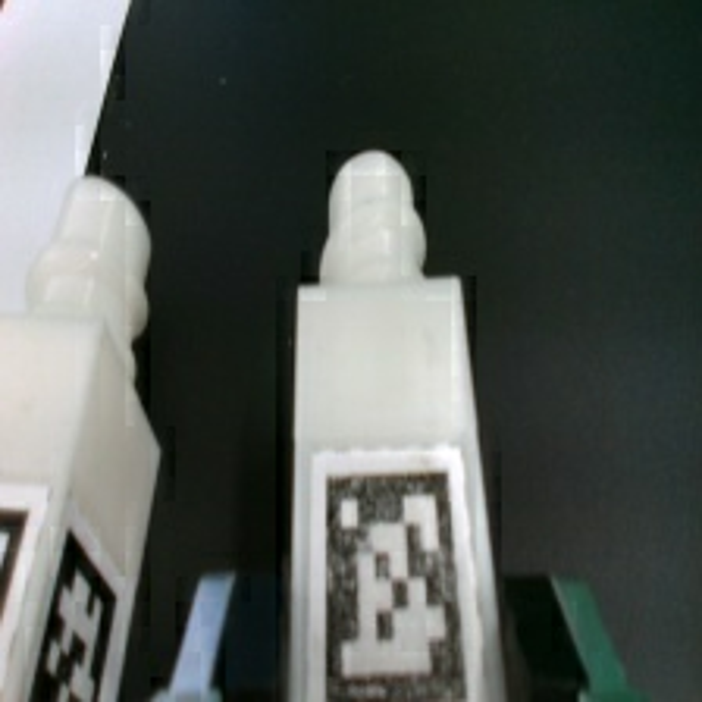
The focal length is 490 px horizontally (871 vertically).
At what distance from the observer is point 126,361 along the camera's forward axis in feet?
0.340

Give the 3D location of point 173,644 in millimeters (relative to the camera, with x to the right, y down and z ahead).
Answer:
(-37, 34, 101)

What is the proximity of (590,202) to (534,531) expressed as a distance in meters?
0.060

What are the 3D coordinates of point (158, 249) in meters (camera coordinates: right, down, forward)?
(-0.054, -0.015, 0.135)

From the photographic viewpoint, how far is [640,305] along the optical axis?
0.413ft

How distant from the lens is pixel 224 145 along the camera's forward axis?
148 mm

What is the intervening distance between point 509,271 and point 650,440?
3.9cm

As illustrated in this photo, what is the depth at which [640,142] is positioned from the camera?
144 mm

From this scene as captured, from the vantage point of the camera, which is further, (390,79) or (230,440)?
(390,79)

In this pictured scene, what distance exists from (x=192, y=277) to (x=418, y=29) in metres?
0.086

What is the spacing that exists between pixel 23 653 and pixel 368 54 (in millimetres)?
129

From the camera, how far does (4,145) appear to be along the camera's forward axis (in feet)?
0.487

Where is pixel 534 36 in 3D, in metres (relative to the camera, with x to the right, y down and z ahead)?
(0.058, -0.056, 0.161)

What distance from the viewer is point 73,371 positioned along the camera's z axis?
86 mm

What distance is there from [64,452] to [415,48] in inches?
4.79

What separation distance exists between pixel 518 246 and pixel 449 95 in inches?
1.49

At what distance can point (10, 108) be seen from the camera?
0.505ft

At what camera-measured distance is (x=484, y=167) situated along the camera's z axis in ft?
0.469

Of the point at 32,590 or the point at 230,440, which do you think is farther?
the point at 230,440

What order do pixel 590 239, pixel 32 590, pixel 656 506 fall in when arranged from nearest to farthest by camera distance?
pixel 32 590, pixel 656 506, pixel 590 239

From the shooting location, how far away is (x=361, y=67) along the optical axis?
158 mm

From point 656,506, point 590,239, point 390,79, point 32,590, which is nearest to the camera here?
point 32,590

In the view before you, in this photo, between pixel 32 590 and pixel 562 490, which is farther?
pixel 562 490
